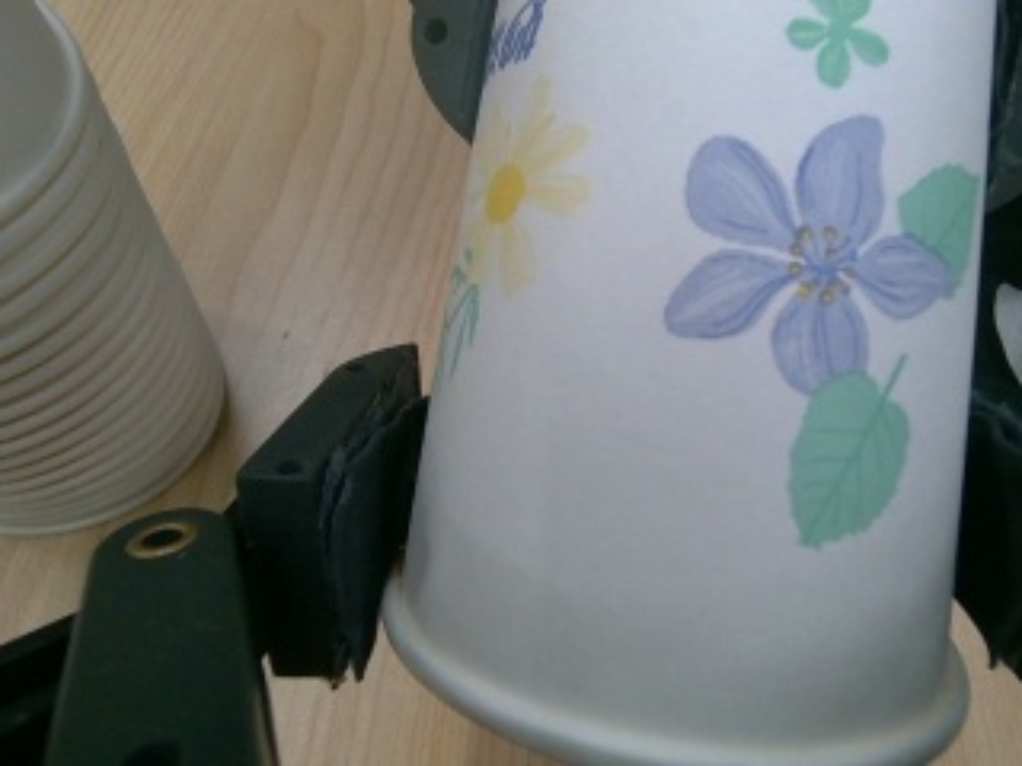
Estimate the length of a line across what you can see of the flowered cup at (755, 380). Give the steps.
Real size ≈ 4.6 cm
Edge pixels: (440, 367), (966, 390)
Apparent size = sqrt((966 - 440)^2 + (390 - 367)^2) = 527 px
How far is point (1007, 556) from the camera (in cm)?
6.3
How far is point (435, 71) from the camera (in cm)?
7.9
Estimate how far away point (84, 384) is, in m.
0.130
